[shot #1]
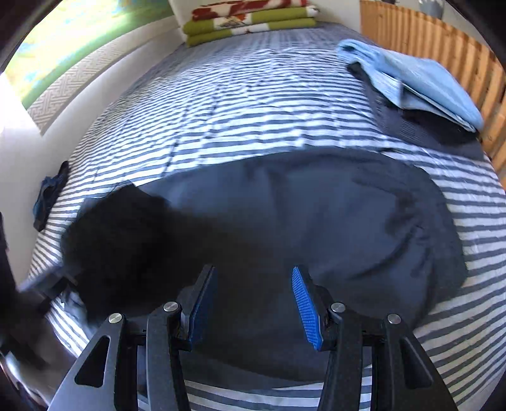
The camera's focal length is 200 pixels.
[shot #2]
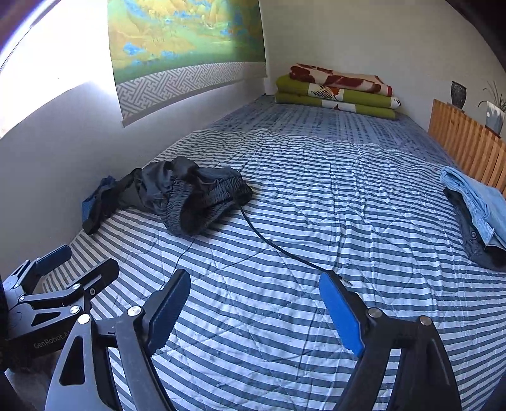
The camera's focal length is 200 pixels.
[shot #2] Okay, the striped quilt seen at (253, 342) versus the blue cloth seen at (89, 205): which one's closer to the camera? The striped quilt
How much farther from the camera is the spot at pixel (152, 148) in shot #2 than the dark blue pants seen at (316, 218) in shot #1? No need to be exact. 49 centimeters
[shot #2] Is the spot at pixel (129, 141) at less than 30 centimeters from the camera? No
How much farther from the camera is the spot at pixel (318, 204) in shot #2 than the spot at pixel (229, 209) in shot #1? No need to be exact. 18 centimeters
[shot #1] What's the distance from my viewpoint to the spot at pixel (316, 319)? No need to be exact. 7 centimeters
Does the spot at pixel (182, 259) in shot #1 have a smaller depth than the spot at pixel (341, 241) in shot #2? Yes
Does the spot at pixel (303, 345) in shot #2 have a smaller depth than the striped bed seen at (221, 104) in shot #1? Yes
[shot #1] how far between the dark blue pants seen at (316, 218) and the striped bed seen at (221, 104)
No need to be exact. 31 centimeters
